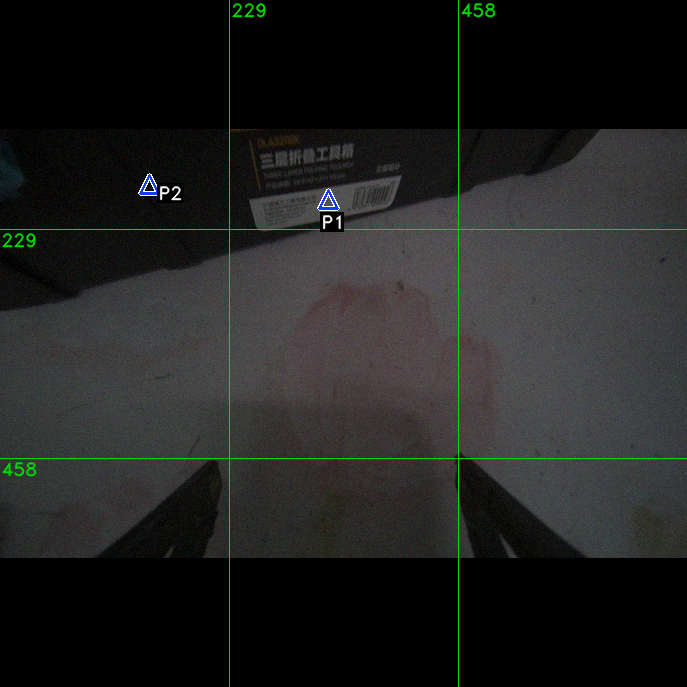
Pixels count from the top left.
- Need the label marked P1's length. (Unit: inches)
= 3.2
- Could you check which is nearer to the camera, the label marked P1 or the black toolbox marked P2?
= black toolbox
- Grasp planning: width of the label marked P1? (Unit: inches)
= 0.7
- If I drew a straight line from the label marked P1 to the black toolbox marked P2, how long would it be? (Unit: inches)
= 3.1
